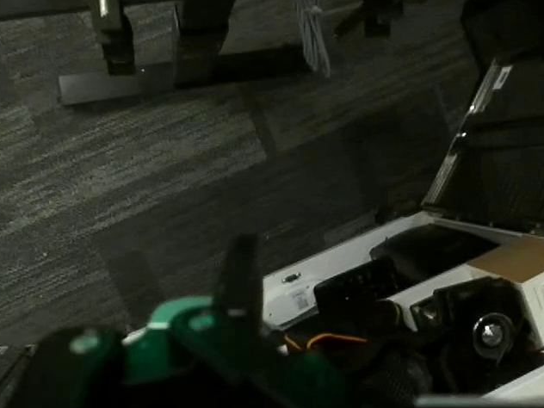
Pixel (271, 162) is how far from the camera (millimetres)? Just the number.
1702
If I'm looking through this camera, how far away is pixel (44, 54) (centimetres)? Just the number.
164.1
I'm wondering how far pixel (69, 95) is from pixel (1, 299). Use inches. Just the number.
21.3
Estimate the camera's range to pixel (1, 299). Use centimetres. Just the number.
164.3
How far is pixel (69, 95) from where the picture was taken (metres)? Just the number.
1.606
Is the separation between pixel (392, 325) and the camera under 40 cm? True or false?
False.
